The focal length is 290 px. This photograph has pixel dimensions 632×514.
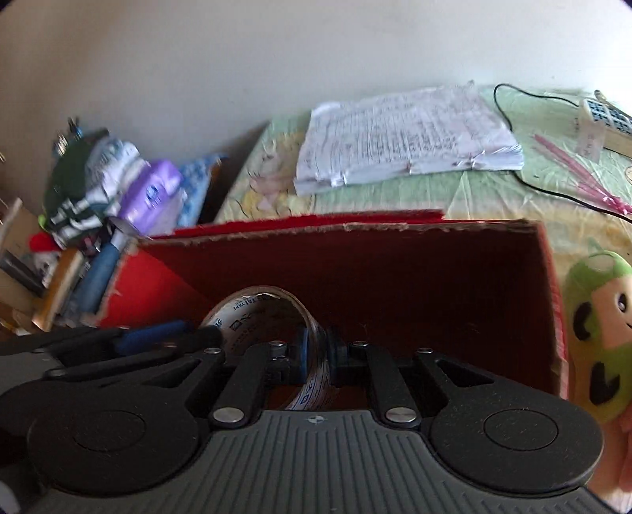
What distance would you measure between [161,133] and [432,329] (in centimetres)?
72.2

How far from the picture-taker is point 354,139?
379 millimetres

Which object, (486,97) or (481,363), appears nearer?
(481,363)

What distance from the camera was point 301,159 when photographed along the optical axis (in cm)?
38.8

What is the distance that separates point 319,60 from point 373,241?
43.2 cm

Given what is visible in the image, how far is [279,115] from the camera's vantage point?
540 millimetres

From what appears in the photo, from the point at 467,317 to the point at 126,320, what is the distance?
26.2 centimetres

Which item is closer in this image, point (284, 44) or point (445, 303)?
point (445, 303)

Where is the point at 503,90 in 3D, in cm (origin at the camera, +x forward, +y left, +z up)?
(37.0, -31.9, 28.6)

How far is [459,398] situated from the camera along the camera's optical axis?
58 millimetres

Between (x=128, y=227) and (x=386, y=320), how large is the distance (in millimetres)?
494

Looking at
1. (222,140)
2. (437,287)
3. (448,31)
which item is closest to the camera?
(437,287)

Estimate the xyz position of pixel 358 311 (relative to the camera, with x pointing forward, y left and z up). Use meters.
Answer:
(0.226, -0.032, -0.042)

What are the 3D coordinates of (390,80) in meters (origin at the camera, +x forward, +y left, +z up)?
(0.435, -0.128, 0.306)

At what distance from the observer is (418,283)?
176mm

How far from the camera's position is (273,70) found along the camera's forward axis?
0.457 meters

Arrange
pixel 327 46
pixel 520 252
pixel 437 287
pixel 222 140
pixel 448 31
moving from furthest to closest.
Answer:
pixel 222 140 > pixel 327 46 > pixel 448 31 > pixel 437 287 > pixel 520 252

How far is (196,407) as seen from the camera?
0.064 meters

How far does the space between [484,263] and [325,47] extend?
449 millimetres

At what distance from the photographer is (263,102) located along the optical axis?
0.522 meters

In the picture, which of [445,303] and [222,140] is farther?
[222,140]

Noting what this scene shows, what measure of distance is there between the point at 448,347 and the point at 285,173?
0.322 meters

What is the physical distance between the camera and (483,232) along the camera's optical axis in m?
0.126
